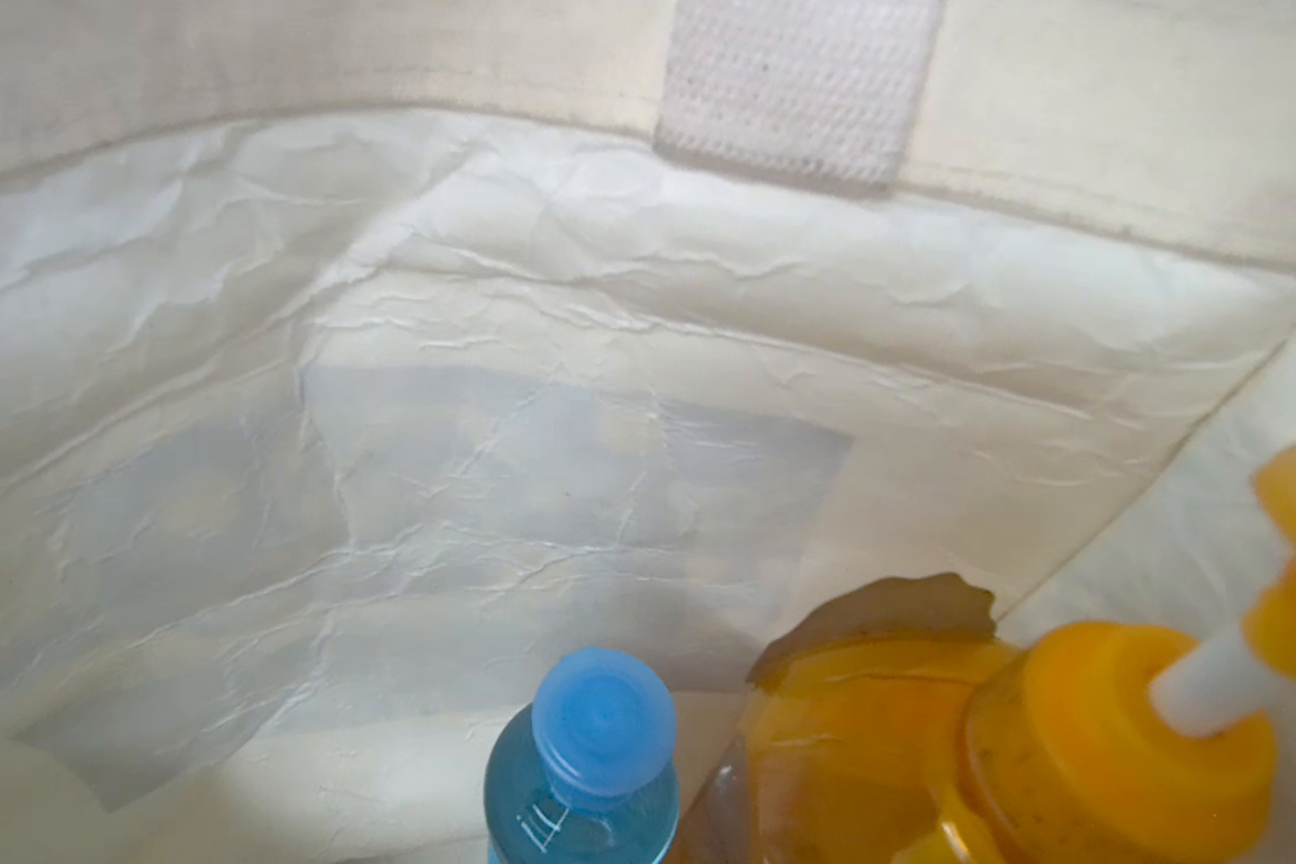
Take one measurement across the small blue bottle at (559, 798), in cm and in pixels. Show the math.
Actual size ≈ 5.1 cm
Edge pixels: (484, 798), (678, 798)
Apparent size = 678 − 484 = 194 px
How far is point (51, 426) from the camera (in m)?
0.143
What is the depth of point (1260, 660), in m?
0.089
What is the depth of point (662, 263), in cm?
14.2
